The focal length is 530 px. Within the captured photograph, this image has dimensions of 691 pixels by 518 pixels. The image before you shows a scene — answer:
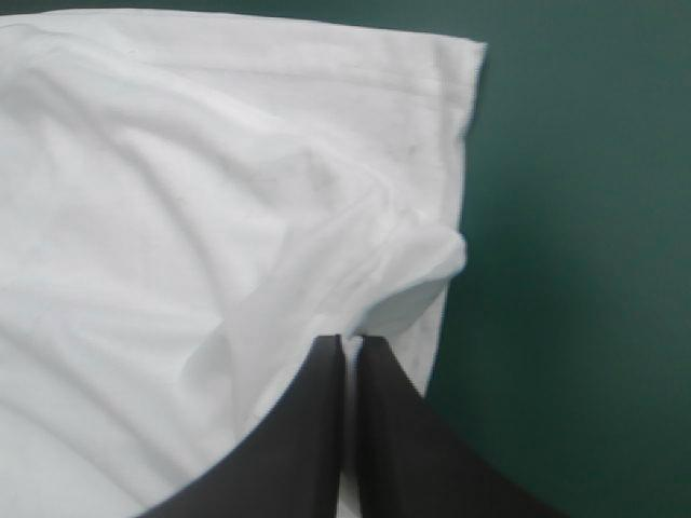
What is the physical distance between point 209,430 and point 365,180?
0.417 ft

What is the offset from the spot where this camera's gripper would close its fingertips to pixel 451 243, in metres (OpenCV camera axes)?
(0.040, -0.029, 0.085)

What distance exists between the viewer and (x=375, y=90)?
21.6 cm

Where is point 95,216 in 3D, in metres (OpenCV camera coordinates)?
(-0.118, -0.008, 0.256)

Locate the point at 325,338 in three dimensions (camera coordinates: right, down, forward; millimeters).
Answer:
(-4, 23, 116)

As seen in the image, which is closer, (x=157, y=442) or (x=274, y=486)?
(x=274, y=486)

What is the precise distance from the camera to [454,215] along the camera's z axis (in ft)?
0.688

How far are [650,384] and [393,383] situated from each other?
14.8 cm

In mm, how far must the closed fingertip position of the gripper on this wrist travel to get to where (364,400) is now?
29

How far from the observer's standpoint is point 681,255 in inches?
7.50

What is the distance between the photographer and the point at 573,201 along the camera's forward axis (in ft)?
0.652

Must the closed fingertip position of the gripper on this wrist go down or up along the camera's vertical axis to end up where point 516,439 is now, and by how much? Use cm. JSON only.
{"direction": "down", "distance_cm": 4.9}

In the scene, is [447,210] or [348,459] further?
[447,210]

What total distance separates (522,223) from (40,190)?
0.729 ft

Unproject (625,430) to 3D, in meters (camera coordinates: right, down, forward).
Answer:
(0.105, 0.073, 0.200)

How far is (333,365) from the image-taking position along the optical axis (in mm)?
101

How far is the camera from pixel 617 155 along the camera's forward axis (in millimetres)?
194

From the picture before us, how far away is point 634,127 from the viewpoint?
191 mm

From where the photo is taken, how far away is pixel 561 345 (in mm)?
204

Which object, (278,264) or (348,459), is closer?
(348,459)

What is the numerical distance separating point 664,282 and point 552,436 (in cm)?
7.1

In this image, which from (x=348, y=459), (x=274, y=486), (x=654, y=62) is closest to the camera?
(x=274, y=486)

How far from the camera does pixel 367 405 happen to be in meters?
0.091

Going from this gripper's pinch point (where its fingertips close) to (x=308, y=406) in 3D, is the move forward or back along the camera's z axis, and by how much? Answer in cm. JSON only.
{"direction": "back", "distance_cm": 3.5}

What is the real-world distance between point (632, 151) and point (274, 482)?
179 mm

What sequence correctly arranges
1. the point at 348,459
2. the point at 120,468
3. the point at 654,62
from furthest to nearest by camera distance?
the point at 120,468
the point at 654,62
the point at 348,459

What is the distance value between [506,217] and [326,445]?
148mm
